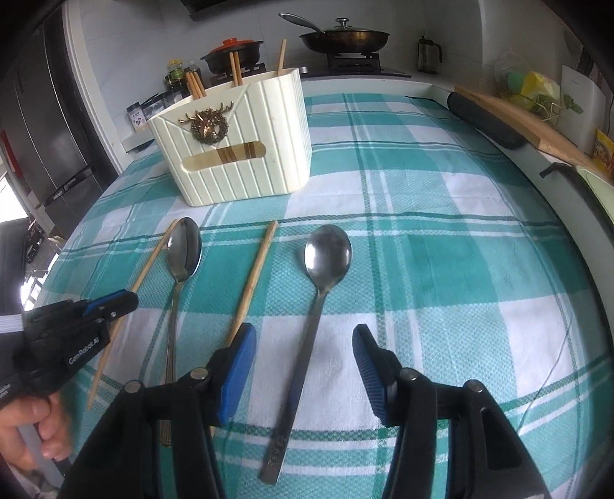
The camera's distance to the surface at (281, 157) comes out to 21.2 cm.
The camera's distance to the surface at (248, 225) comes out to 22.5 cm.
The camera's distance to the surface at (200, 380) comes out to 7.1 cm.
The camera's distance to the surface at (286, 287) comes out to 17.3 cm.
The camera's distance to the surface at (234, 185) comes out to 24.0 cm.
